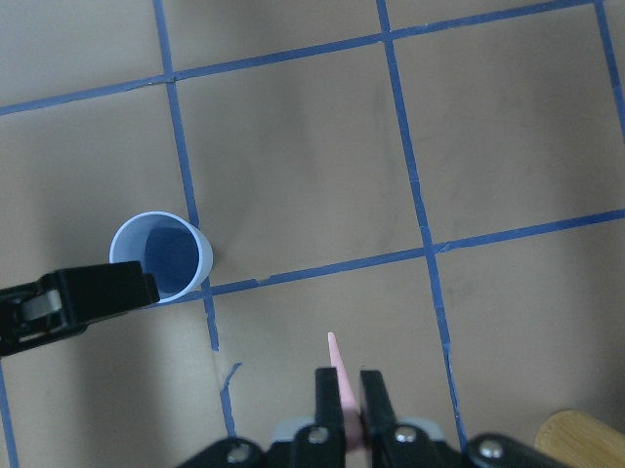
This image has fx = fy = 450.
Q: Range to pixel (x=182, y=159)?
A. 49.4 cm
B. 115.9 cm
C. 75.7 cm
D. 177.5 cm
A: A
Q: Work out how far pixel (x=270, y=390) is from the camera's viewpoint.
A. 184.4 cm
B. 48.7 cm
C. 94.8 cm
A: B
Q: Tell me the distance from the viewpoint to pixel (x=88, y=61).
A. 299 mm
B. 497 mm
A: B
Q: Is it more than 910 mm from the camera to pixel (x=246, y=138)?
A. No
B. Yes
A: A
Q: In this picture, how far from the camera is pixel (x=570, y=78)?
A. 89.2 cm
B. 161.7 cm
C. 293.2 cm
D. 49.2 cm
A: D
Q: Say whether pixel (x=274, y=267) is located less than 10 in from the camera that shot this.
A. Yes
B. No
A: B
